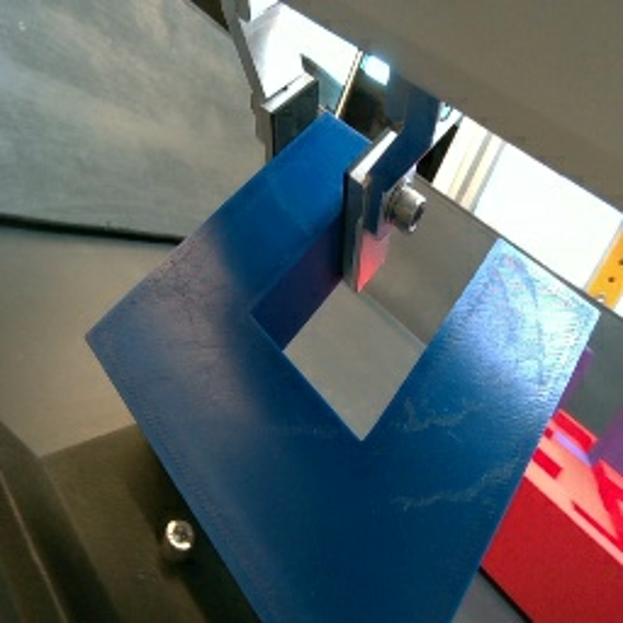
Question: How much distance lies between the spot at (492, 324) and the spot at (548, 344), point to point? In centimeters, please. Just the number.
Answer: 1.4

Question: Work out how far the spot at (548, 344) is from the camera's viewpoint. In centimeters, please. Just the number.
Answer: 9.7

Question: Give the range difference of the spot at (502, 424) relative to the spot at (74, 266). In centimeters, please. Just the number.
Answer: -14.9

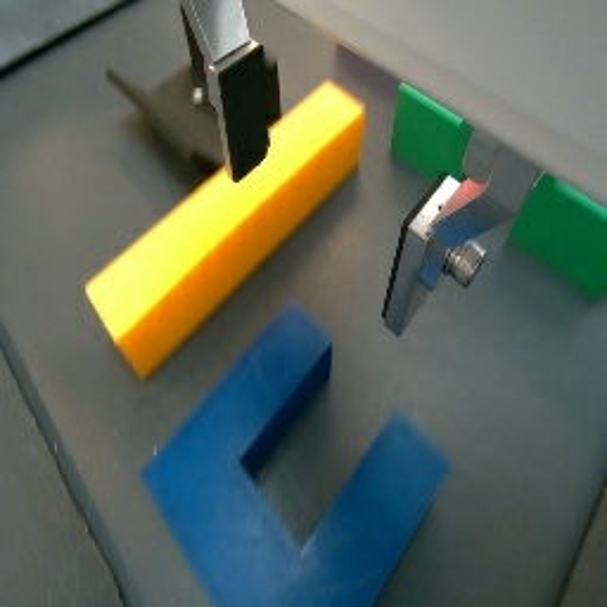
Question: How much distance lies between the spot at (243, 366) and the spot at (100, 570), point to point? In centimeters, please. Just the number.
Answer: 9.6

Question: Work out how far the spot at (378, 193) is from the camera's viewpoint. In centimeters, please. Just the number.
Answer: 27.8

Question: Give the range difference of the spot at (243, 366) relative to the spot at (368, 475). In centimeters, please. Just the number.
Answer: 2.6

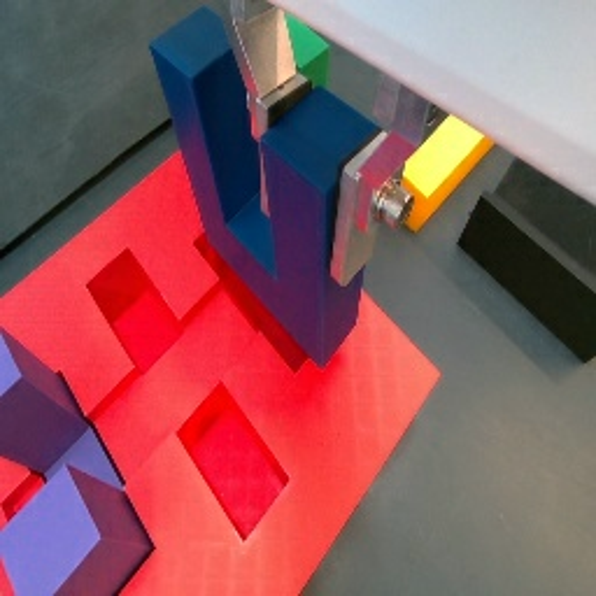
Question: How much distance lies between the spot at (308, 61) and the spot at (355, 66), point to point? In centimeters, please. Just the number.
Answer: 18.1

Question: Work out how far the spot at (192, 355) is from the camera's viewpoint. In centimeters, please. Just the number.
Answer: 23.7

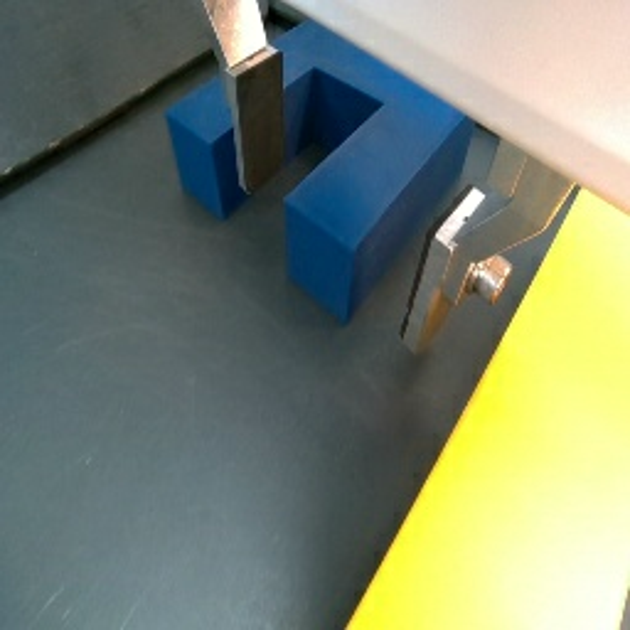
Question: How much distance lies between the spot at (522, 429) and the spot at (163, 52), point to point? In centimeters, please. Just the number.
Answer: 23.2

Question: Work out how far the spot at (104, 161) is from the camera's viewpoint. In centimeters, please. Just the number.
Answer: 19.7

